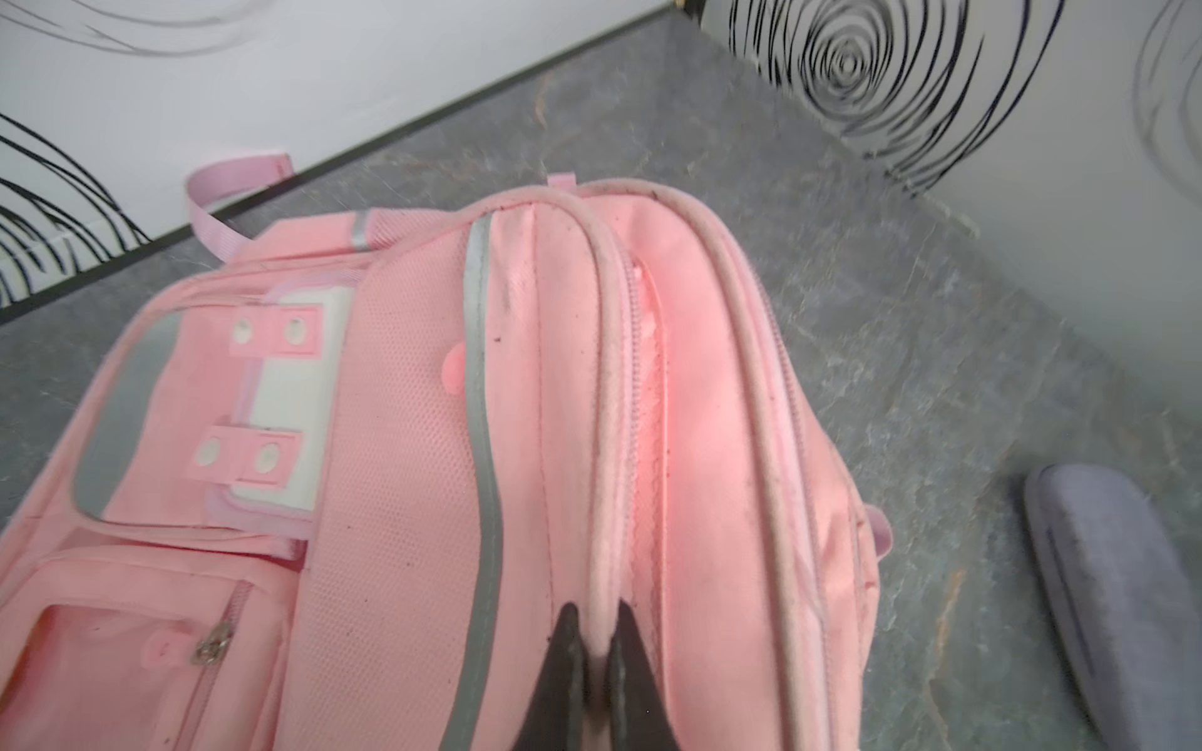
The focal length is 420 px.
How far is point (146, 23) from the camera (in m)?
0.281
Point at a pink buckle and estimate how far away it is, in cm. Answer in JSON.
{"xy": [240, 455], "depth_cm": 19.8}
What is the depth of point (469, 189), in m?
0.372
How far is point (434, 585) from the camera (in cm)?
13.5
